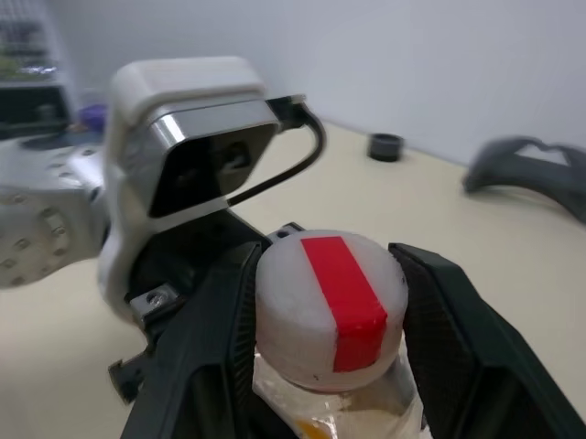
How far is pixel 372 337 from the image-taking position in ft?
0.252

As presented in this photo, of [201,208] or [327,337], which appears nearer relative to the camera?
[327,337]

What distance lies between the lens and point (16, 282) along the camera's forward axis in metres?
0.160

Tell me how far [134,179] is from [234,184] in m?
0.042

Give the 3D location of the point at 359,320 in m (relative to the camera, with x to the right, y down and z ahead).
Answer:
(0.015, 0.021, 0.075)

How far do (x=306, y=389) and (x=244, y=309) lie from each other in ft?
0.101

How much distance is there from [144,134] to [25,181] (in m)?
0.086

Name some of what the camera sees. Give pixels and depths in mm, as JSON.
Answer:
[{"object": "white-and-red cap", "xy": [330, 306], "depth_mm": 77}]

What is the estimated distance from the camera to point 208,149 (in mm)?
108

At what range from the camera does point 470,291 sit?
0.237 feet

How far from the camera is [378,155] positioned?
0.615m

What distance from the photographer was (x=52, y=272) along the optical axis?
0.552 feet

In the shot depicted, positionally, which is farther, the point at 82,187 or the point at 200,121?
the point at 82,187

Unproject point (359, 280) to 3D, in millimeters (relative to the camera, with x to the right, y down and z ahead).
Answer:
(16, 14, 83)

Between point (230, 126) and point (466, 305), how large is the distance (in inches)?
3.04

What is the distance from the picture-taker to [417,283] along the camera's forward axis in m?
0.081

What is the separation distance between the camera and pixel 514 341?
63 millimetres
